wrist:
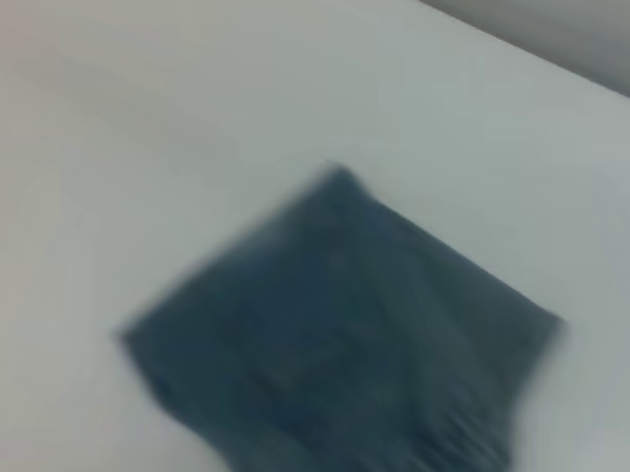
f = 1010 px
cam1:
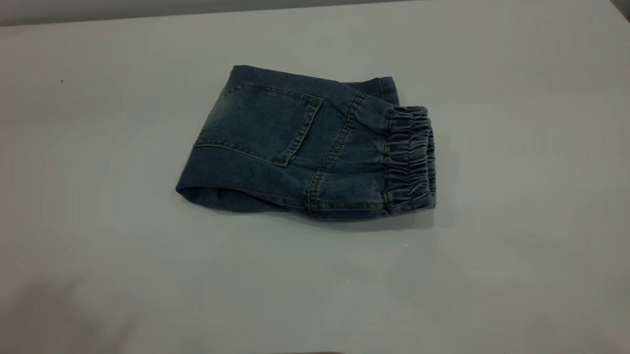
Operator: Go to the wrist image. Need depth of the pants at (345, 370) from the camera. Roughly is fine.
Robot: 67 centimetres.
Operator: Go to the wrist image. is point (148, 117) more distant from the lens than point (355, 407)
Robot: Yep.
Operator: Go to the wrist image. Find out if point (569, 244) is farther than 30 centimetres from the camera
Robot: Yep.
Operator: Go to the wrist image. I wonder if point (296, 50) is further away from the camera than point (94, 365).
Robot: Yep.
